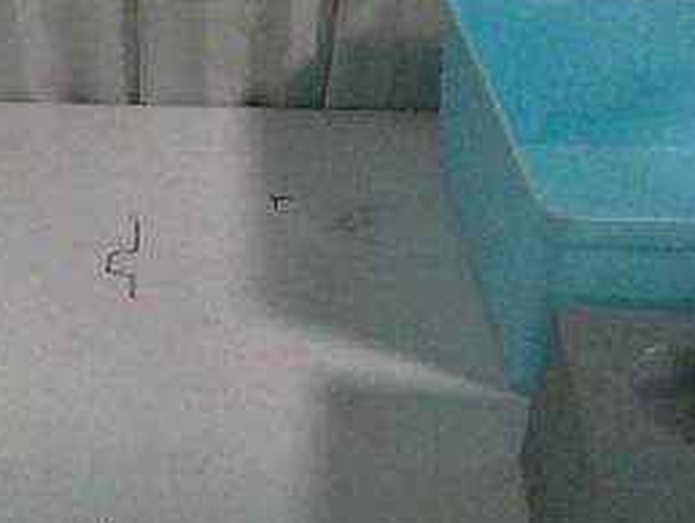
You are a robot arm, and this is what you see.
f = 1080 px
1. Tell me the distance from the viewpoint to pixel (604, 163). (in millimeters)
661 mm
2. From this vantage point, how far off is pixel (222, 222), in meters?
0.584 m
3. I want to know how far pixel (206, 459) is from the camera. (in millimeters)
448 mm
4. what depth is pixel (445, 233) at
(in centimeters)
59.2 cm
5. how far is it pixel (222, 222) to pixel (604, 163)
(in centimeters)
23.5 cm
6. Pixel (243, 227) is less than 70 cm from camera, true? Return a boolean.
true
